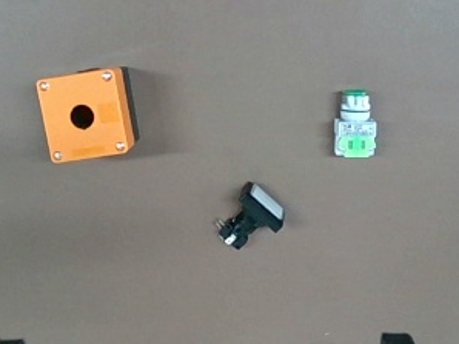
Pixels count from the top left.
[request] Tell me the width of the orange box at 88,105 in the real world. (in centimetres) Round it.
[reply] Around 8 cm, I'd say.
